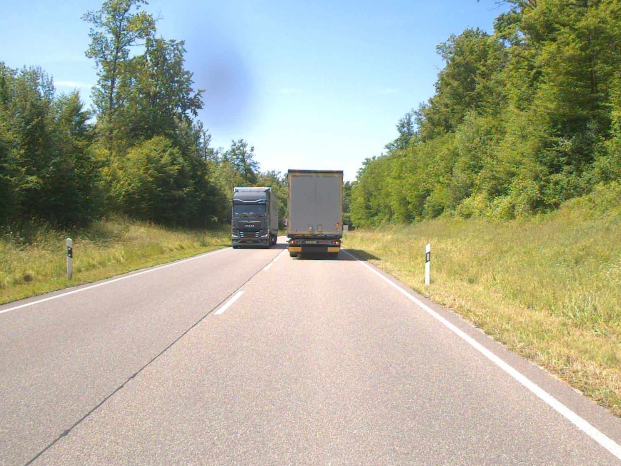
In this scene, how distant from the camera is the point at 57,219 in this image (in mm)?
34866

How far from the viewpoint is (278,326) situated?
33.9 feet

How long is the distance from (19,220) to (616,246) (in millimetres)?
25284

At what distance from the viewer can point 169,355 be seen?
8.13 meters

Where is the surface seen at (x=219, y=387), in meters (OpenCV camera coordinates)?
(-0.86, 1.40, 6.45)

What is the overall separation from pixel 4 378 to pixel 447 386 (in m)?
4.44

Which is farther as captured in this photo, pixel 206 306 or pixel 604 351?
pixel 206 306

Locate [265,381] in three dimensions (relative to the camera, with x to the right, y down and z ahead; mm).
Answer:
(-449, 1405, 6718)

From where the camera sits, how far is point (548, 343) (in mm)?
8720

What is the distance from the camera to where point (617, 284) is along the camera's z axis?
490 inches

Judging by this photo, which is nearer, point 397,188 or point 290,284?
point 290,284

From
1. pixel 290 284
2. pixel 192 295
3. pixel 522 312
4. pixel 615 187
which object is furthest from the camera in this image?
pixel 615 187

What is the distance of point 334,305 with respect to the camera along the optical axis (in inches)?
517

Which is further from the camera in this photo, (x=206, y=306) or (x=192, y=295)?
(x=192, y=295)

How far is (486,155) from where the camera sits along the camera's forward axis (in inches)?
1483

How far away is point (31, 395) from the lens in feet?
20.4

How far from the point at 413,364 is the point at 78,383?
3.51 metres

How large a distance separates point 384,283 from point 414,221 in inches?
1700

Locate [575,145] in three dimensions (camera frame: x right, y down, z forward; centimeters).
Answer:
(1171, -370, 2915)

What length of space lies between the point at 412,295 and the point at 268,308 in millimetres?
4032

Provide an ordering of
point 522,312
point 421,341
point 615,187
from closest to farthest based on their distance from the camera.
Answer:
point 421,341, point 522,312, point 615,187

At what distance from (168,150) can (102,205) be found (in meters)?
25.4

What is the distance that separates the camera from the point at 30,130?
3039 centimetres
